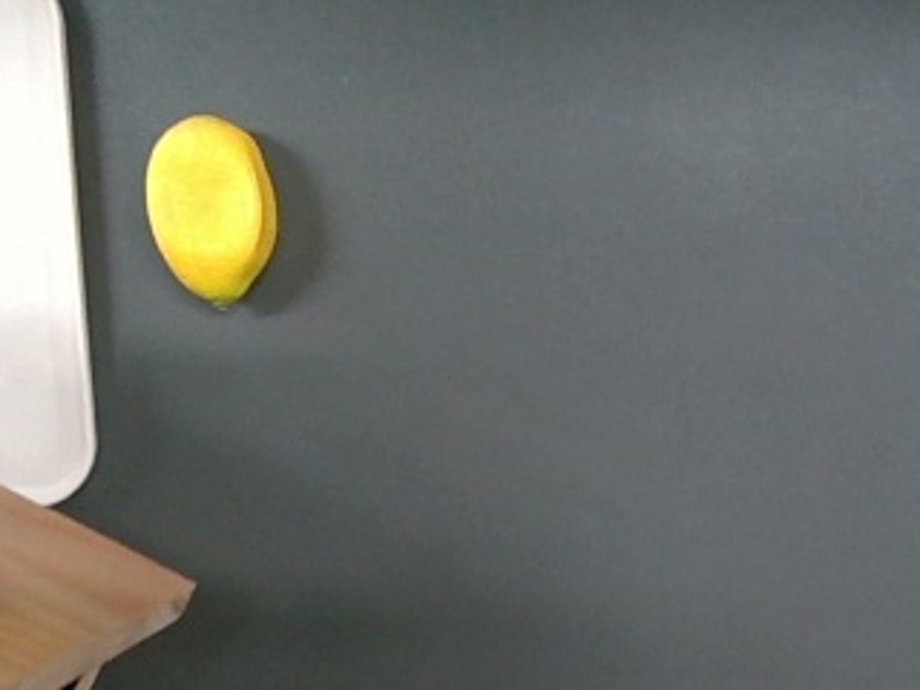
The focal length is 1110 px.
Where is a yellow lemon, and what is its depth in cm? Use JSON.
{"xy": [214, 214], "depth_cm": 51.1}
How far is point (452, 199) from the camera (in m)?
0.550
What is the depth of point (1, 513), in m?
0.392
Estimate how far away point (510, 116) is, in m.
0.543
